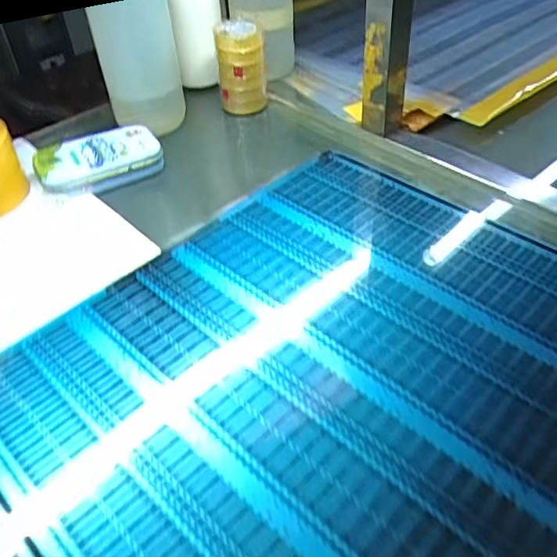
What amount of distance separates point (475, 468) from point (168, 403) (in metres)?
0.175

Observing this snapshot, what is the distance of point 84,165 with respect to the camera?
0.498m

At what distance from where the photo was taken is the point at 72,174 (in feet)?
1.594

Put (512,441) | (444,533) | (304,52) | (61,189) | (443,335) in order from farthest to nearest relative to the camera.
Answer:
1. (304,52)
2. (61,189)
3. (443,335)
4. (512,441)
5. (444,533)

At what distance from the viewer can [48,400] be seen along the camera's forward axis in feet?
1.101

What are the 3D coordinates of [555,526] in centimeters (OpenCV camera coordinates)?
(13.3, 11.9, 26.6)

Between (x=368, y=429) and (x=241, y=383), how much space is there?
80 millimetres

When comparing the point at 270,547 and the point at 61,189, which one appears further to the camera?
the point at 61,189

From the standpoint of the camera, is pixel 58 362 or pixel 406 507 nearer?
pixel 406 507

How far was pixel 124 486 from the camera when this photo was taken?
0.957 ft

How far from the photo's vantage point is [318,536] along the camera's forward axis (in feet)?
0.880

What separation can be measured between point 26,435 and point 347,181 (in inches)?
12.62

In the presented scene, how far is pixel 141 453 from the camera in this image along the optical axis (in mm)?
305

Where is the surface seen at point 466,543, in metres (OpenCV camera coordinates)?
(0.089, 0.126, 0.262)

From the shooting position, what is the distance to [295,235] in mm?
436

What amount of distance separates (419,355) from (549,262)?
0.136 metres

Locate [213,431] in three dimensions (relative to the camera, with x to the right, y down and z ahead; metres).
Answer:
(-0.037, 0.087, 0.314)

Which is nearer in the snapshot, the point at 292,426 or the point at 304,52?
the point at 292,426

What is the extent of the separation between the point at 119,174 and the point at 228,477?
0.315 m

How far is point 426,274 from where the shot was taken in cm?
39.6

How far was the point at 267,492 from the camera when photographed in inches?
11.26

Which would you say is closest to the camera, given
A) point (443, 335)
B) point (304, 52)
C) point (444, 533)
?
point (444, 533)

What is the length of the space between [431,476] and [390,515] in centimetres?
3.1
